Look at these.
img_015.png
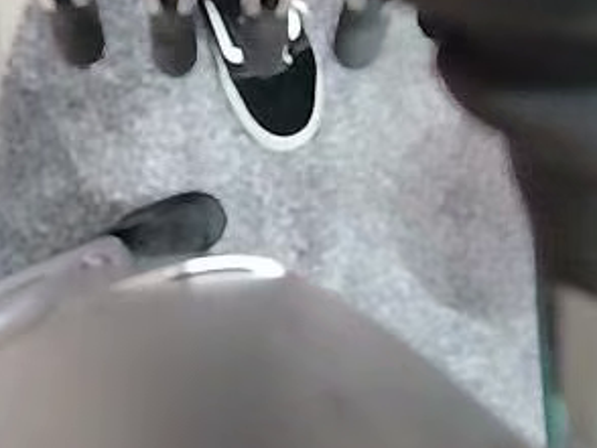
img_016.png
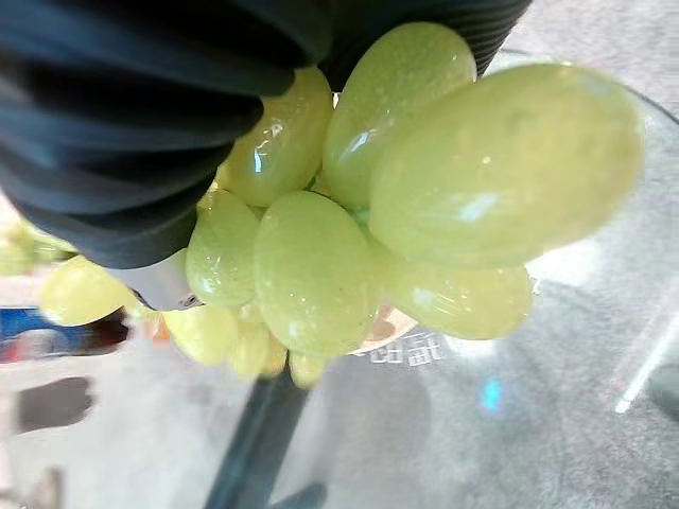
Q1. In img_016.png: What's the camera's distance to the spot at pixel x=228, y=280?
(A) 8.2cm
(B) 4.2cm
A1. A

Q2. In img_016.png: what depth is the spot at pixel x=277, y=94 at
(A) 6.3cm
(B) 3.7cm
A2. A

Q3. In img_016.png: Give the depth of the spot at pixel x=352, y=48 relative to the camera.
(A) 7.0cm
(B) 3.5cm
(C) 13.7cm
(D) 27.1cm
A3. A

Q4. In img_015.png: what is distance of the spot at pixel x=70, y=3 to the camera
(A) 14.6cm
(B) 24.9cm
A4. A

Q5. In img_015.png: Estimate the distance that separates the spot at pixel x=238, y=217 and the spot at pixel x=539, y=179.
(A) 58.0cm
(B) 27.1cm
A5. A

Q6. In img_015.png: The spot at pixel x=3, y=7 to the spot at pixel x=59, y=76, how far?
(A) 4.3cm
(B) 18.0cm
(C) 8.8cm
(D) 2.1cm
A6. C

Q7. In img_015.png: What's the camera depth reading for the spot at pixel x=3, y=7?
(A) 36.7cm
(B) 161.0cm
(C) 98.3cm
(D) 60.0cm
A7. D

